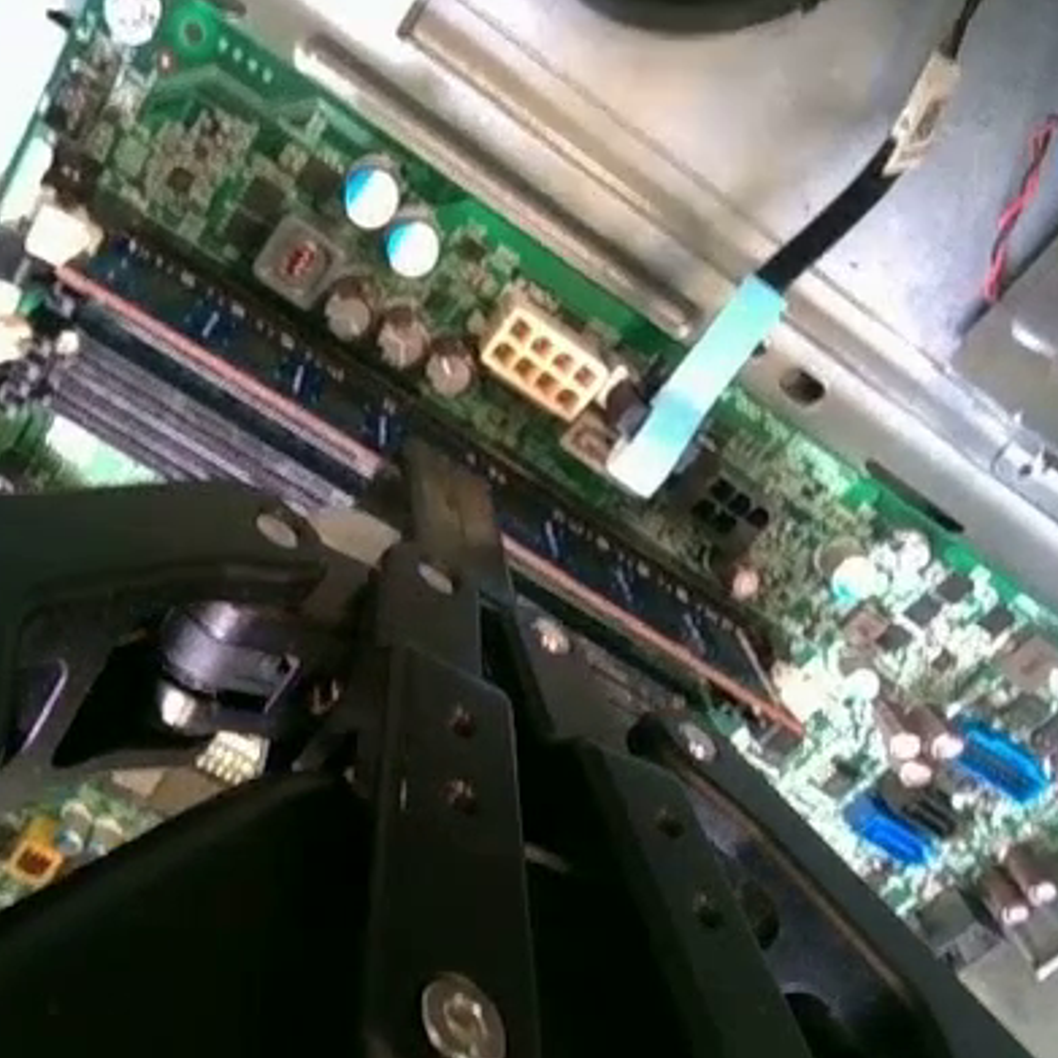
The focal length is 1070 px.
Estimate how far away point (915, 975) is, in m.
0.091
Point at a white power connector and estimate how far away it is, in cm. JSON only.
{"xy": [545, 374], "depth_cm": 17.2}
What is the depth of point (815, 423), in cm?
19.1
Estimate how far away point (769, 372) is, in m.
0.187
